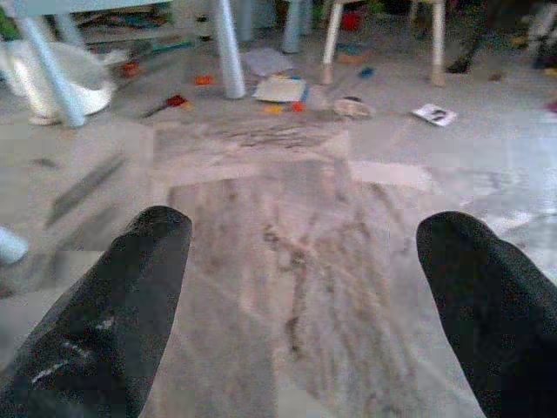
Not the pixel distance, the real one: how far is the spot at pixel x=327, y=144 from the spot at pixel x=432, y=193? I need it in centimetres. Number only.

38.9

Not the pixel distance, the real one: how far is the spot at pixel x=322, y=158 from the spot at pixel x=457, y=294? I need it in centimetres. Number only.

115.8

Not the pixel distance, the real one: how far is the spot at pixel x=491, y=400 from the spot at pixel x=378, y=371? I need it in centimetres. Number only.

79.5

Less than 60cm from the camera: is that where the spot at pixel x=379, y=277 is? (yes/no)

no

